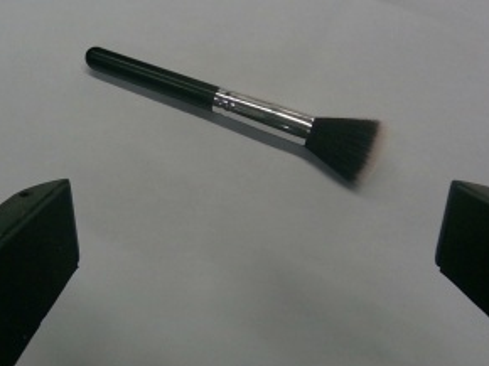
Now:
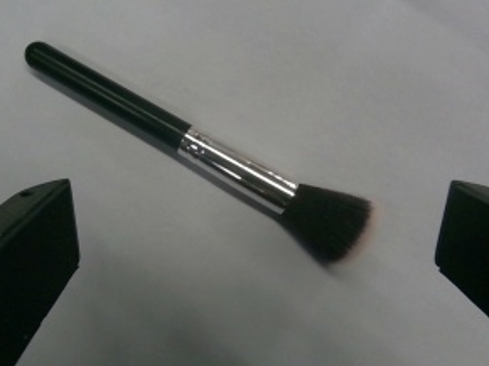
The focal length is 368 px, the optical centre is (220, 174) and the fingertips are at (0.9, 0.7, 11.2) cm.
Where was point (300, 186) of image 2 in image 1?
[316, 119]
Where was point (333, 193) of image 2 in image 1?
[345, 120]
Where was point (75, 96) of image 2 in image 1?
[124, 87]
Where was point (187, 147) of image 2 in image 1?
[219, 103]
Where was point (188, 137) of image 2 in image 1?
[219, 95]
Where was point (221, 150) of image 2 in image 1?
[248, 101]
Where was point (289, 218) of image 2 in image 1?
[309, 149]
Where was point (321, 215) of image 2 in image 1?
[337, 140]
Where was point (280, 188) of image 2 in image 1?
[301, 122]
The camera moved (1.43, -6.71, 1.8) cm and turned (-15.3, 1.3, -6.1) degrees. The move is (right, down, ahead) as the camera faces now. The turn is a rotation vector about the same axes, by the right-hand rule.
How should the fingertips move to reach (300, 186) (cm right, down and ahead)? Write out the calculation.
Match in image 1: (316, 119)
Lens distortion: small
With the camera's turn undone = (316, 119) rotated by (15.3, -1.3, 6.1) degrees = (325, 24)
Parallax in y = 24 - 186 = -162 px
Pixels from centre = 24 - 174 = -150 px
Depth = (focal length × move down - pixels from centre × move ahead) / parallax = (368 × (-6.71) - (-150) × 1.8) / (-162) = (-2469.28 - (-270)) / (-162) = -2199.28 / (-162) = 13.6 cm
Right of the camera = (x - centre x) × depth / focal length = (300 - 220) × 13.6 / 368 = 3.0 cm
Down from the camera = (y - centre y) × depth / focal length = (186 - 174) × 13.6 / 368 = 0.4 cm
Offset = (right, down, depth) - fingertips = (3.0, 0.4, 13.6) - (0.9, 0.7, 11.2) = (2.1, -0.3, 2.4) cm
If I closed now, would that point be between the fingertips? no
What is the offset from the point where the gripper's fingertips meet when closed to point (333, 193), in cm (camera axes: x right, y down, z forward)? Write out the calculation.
Match in image 1: (345, 120)
Lens distortion: small
With the camera's turn undone = (345, 120) rotated by (15.3, -1.3, 6.1) degrees = (355, 29)
Parallax in y = 29 - 193 = -164 px
Pixels from centre = 29 - 174 = -145 px
Depth = (focal length × move down - pixels from centre × move ahead) / parallax = (368 × (-6.71) - (-145) × 1.8) / (-164) = (-2469.28 - (-261)) / (-164) = -2208.28 / (-164) = 13.5 cm
Right of the camera = (x - centre x) × depth / focal length = (333 - 220) × 13.5 / 368 = 4.1 cm
Down from the camera = (y - centre y) × depth / focal length = (193 - 174) × 13.5 / 368 = 0.7 cm
Offset = (right, down, depth) - fingertips = (4.1, 0.7, 13.5) - (0.9, 0.7, 11.2) = (3.2, 0.0, 2.3) cm
If I closed now, would that point be between the fingertips? no
